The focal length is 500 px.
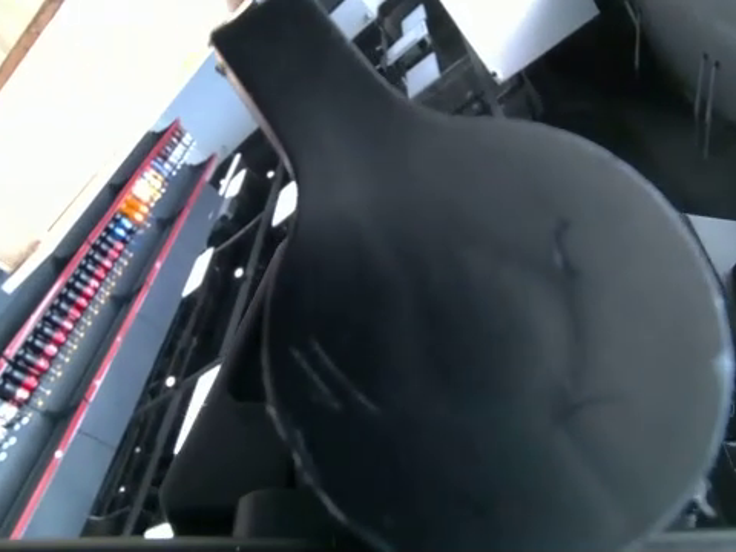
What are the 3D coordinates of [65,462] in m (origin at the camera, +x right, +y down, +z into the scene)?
(-1.489, 0.918, 2.385)

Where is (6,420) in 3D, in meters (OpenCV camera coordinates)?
(-1.649, 0.663, 2.201)

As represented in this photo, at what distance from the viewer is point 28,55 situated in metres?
0.639

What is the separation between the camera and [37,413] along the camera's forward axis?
2.347 m

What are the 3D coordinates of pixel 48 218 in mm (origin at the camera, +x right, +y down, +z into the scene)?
(-593, -107, 899)

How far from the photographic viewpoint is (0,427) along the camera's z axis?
2166 mm

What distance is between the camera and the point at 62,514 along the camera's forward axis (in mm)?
2301

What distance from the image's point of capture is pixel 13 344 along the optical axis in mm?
2319

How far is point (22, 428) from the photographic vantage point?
2.257 metres

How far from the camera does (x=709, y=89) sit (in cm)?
444.5

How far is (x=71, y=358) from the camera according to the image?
2599 mm

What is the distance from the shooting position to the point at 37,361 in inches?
94.95
